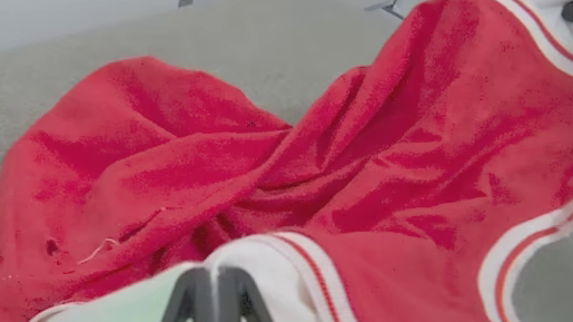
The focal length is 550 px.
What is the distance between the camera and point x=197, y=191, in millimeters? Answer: 270
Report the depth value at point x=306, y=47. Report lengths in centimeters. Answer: 54
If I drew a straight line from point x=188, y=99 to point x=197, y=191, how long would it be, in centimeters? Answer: 7
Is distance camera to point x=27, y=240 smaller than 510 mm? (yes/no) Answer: Yes.
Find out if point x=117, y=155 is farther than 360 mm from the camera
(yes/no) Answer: No.
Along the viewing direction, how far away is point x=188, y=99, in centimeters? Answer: 32
